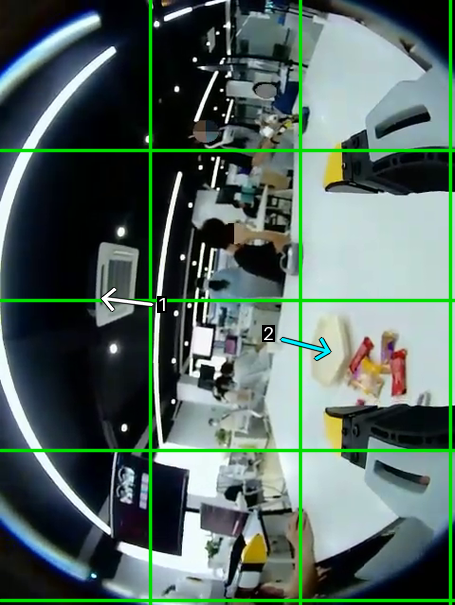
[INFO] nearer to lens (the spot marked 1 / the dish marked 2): the dish marked 2
